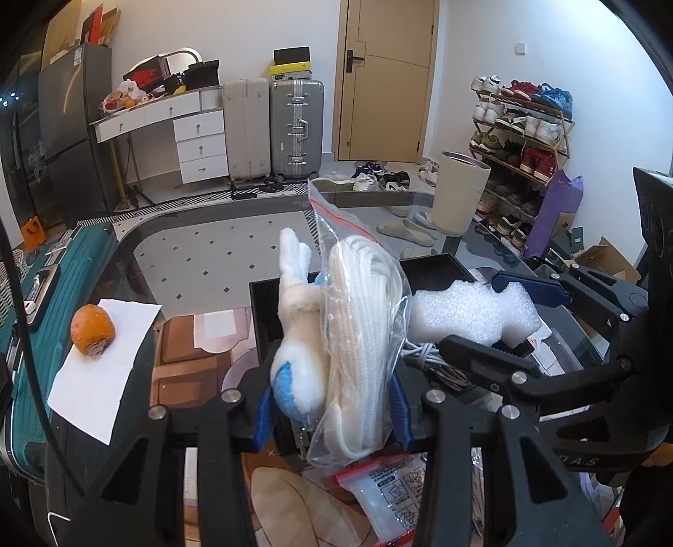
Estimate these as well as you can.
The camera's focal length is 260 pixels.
(1) Give me the depth of the black bin @ (433, 269). (Unit: cm) Answer in JSON.
Solution: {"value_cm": 22.4}
(2) Give me the depth of the table @ (202, 253). (Unit: cm) Answer in JSON.
Solution: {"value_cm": 32.8}
(3) Give me the depth of the spot at (115, 286). (Unit: cm) Answer in JSON.
Solution: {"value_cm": 26.4}
(4) Give me the depth of the spot at (184, 231). (Unit: cm) Answer in JSON.
Solution: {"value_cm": 37.4}
(5) Give me the depth of the spot at (409, 73). (Unit: cm) Answer in JSON.
Solution: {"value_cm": 171.2}
(6) Give me the depth of the spot at (140, 350). (Unit: cm) Answer in JSON.
Solution: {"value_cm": 19.8}
(7) what is distance between the table @ (202, 253) and the black bin @ (433, 269)
(Unit: cm) Answer in JSON.
Solution: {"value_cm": 29.6}
